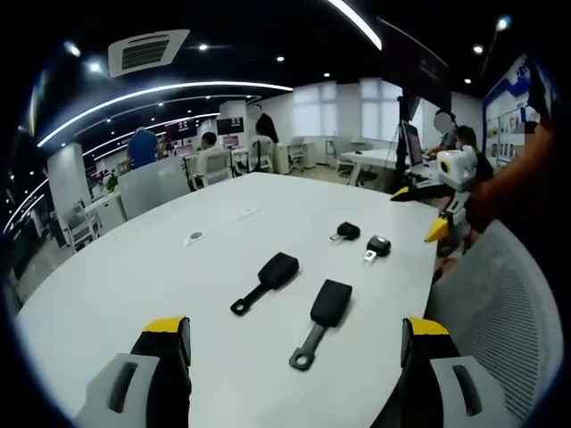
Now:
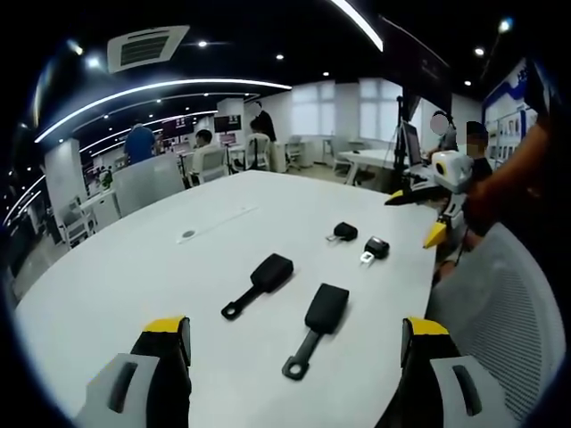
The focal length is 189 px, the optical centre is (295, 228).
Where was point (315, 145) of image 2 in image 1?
[317, 146]
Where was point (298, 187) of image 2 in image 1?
[301, 189]
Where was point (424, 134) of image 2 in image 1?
[425, 133]
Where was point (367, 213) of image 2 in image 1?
[369, 213]
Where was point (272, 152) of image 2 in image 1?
[275, 154]
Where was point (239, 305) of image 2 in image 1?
[247, 301]
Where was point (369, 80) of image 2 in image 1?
[370, 80]
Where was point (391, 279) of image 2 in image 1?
[392, 276]
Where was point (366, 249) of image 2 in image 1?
[368, 247]
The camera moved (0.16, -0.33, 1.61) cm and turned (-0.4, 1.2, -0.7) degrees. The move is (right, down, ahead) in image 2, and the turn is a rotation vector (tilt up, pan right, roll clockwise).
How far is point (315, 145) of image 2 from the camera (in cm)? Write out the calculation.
Same point in image 1: (317, 146)
Lens distortion: too large to triangulate
Depth by eye ≈ 478.2 cm
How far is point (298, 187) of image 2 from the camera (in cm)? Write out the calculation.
Same point in image 1: (301, 189)
Lens distortion: small
With the camera's turn undone = (301, 189) rotated by (0.4, -1.2, 0.7) degrees = (298, 188)
Parallax in y = 188 − 187 = 1 px, too small to triangulate
Depth by eye ≈ 83.1 cm
